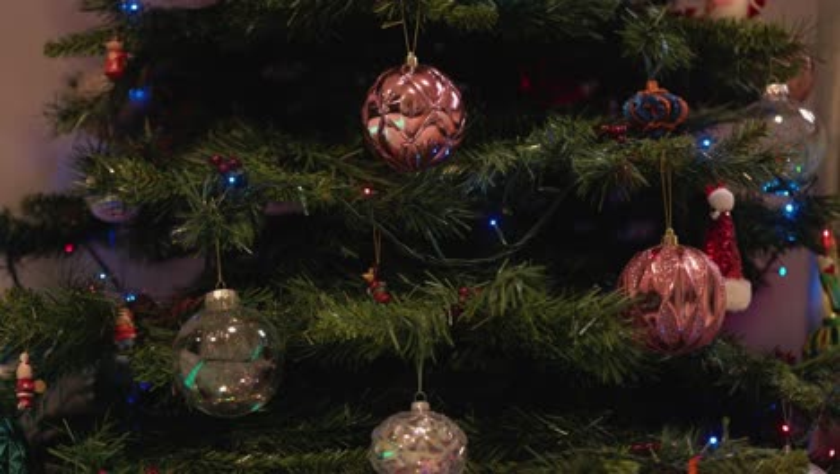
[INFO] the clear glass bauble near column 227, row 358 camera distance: 4 ft.
